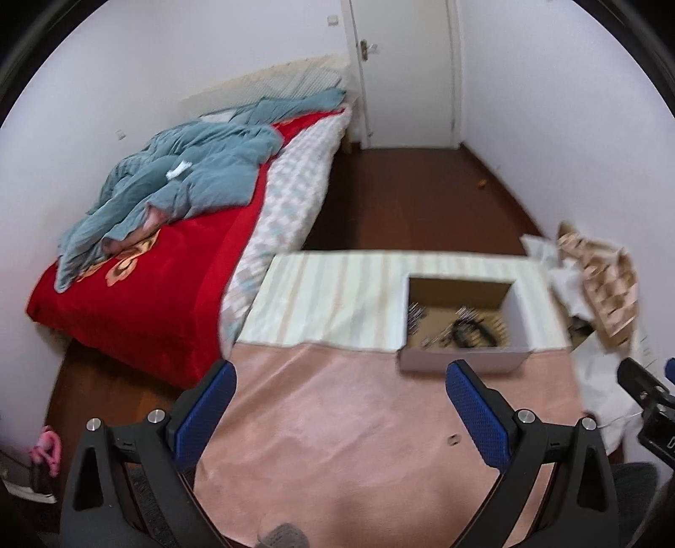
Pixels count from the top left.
(1) Please report the distance between the lens and the spot at 125,228. Give it in cm.
Solution: 60.9 cm
(2) Please report the distance between the lens and the spot at 196,174. Give it in cm.
Solution: 63.5 cm
(3) Please report the distance between the lens and the spot at 473,484. Give it in cm.
Solution: 21.6 cm
